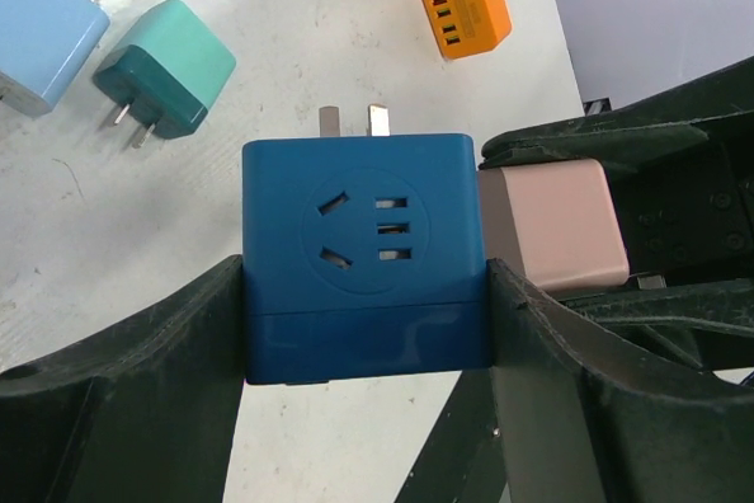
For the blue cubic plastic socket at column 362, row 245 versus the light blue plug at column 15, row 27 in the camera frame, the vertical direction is down.
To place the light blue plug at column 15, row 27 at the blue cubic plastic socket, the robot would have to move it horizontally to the right in the image.
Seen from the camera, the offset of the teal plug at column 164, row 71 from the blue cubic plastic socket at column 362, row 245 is 84 millimeters left, 63 millimeters up and 91 millimeters forward.
